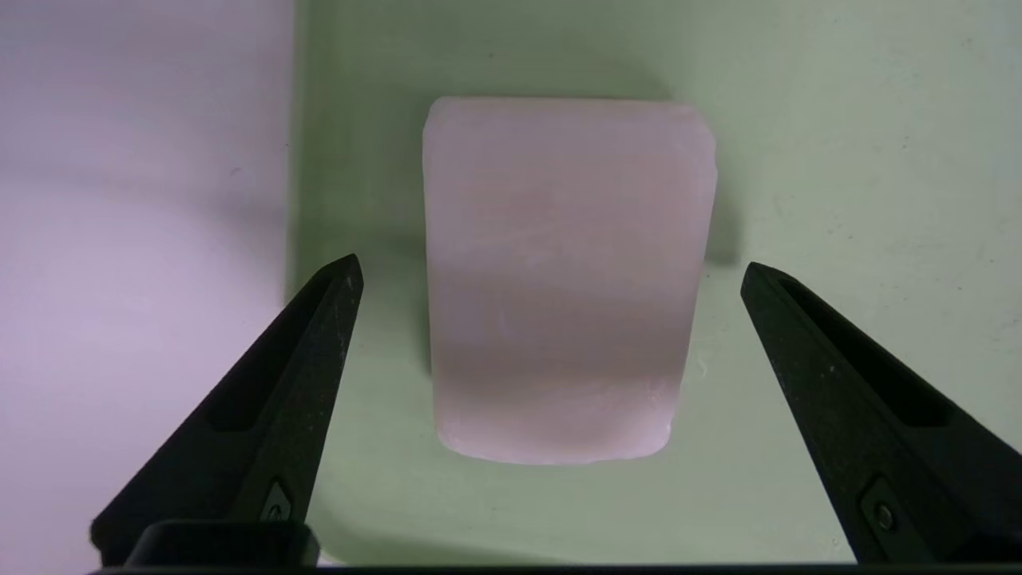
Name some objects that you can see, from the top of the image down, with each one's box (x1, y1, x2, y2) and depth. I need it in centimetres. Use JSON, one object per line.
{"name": "light green board", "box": [292, 0, 1022, 564], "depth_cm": 12.6}
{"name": "pale pink block", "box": [423, 97, 716, 464], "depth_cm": 10.6}

